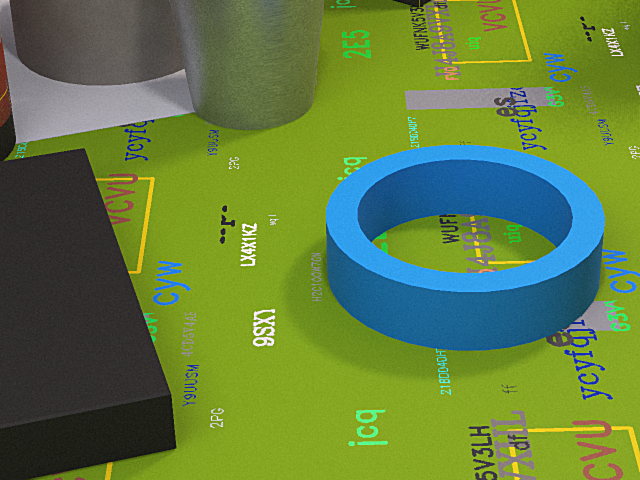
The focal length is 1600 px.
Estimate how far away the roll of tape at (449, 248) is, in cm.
54.9
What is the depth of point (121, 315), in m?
0.52
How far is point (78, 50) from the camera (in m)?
0.70
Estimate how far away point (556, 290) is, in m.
0.54
